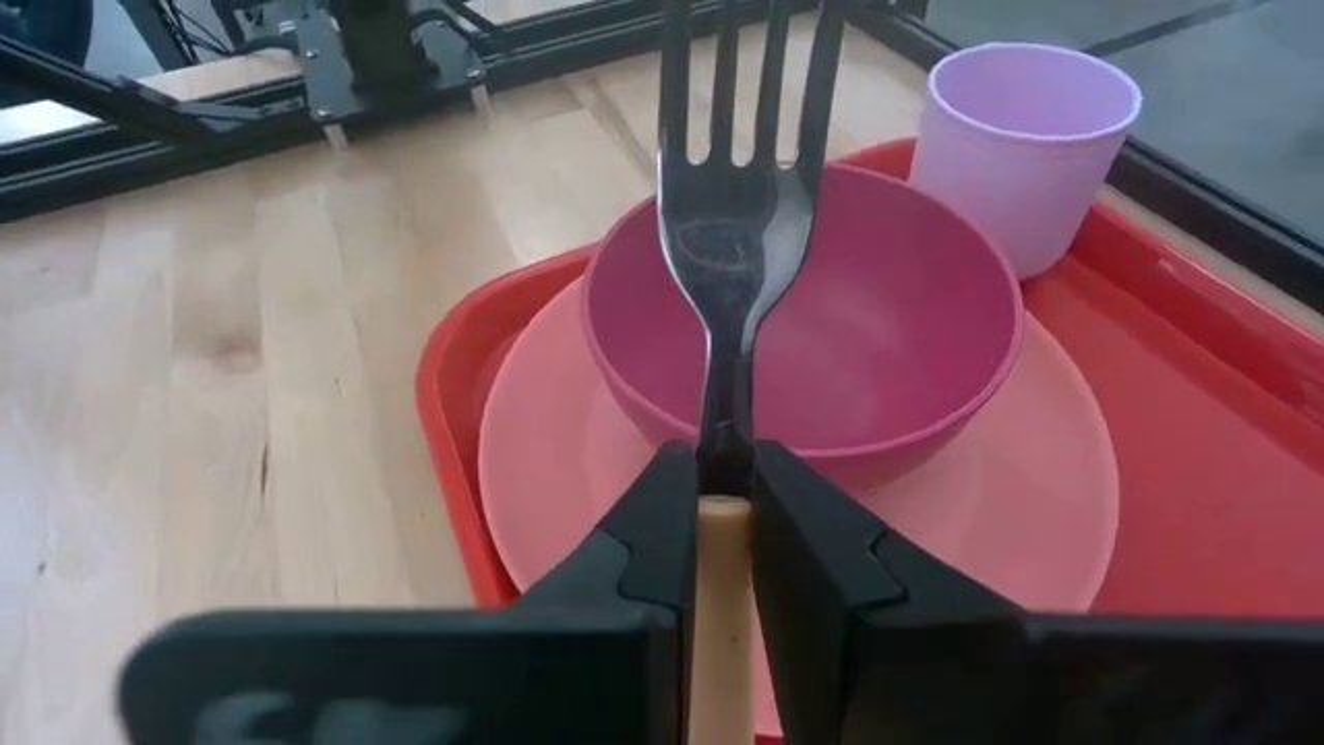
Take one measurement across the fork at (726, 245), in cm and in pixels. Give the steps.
Actual span ≈ 2.3 cm
Opposite edges: (662, 243), (805, 248)
Apparent span = √((805 − 662)² + (248 − 243)²) = 143 px
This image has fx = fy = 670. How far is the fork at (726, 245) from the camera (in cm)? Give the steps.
Distance = focal length × actual span ÷ apparent span = 670 × 2.3 ÷ 143 = 10.8 cm
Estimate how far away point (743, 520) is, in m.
0.095
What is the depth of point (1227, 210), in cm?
34.7
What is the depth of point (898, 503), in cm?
26.1
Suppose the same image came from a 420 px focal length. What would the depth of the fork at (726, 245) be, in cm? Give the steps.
Distance = focal length × actual span ÷ apparent span = 420 × 2.3 ÷ 143 = 6.8 cm
